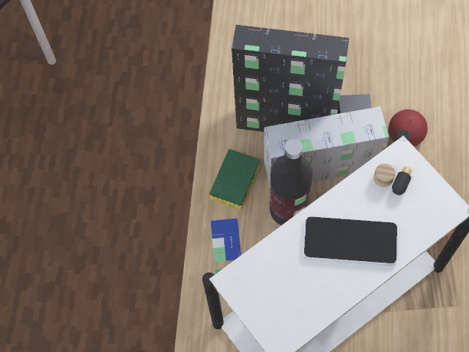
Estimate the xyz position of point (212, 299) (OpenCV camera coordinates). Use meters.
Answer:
(-0.036, 0.205, 1.446)

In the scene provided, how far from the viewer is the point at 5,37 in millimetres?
2923

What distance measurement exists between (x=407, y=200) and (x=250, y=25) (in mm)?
669

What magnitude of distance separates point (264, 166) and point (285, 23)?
0.342 metres

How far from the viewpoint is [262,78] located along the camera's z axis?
159.8 cm

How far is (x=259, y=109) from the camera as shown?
1.718 metres

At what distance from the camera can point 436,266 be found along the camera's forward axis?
5.450 ft

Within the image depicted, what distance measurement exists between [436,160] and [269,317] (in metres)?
0.613

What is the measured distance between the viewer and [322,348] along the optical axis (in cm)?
162.3

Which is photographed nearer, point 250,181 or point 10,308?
point 250,181

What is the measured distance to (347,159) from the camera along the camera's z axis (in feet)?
5.534

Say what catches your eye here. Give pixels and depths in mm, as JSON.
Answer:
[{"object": "plug", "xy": [401, 181], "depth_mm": 1398}, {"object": "card", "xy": [226, 240], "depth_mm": 1722}]

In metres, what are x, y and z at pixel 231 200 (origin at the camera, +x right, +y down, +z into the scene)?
(-0.005, 0.049, 1.721)

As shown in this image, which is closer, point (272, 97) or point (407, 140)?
point (407, 140)

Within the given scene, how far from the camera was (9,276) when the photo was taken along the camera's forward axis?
2.604 m

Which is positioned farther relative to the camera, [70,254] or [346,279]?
[70,254]

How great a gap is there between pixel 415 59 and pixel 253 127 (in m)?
0.385

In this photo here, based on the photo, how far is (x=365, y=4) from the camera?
192.2 cm
